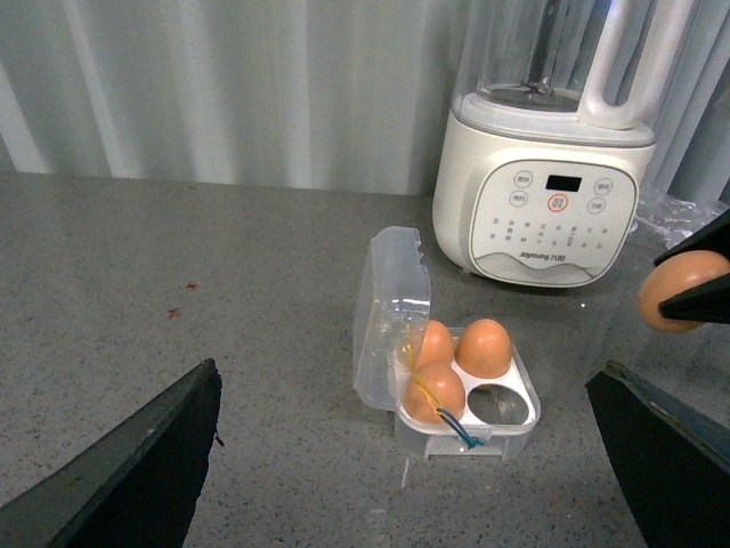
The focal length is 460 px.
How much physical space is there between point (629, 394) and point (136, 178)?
81.1cm

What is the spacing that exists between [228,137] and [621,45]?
20.61 inches

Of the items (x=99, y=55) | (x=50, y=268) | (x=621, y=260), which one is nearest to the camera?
(x=50, y=268)

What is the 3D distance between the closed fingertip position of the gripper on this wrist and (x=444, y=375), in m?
0.209

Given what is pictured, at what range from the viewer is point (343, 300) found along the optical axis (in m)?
0.470

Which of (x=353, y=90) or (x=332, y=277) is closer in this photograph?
(x=332, y=277)

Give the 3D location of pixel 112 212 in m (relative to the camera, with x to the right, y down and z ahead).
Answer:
(-0.351, -0.094, 0.628)

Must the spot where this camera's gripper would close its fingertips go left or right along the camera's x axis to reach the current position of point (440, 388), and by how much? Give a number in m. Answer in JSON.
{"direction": "right", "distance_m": 0.040}

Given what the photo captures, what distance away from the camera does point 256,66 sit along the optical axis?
2.091 feet

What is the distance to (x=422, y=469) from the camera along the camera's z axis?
0.303 meters

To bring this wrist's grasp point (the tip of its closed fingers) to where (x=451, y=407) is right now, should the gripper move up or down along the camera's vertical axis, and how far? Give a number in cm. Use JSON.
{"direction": "down", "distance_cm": 5.9}

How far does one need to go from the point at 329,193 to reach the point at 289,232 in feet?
0.533

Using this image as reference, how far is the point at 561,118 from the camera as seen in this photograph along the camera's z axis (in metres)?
0.439

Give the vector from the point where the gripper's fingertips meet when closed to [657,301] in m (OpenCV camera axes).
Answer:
(0.144, -0.010, 0.133)

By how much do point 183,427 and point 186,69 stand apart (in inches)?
26.87

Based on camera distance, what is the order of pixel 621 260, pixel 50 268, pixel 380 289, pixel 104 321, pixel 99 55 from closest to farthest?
pixel 380 289 → pixel 104 321 → pixel 50 268 → pixel 621 260 → pixel 99 55

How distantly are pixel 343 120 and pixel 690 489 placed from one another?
666 mm

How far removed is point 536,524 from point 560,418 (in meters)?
0.098

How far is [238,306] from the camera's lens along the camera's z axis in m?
0.452

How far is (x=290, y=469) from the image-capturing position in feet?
0.978

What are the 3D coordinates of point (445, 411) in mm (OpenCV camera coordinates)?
(51, 82, 285)

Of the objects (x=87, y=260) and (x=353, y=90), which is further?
(x=353, y=90)

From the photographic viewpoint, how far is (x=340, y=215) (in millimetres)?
664

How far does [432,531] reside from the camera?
26.9cm

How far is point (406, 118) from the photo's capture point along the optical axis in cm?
66.9

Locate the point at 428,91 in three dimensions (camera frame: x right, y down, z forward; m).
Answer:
(0.091, -0.269, 0.648)
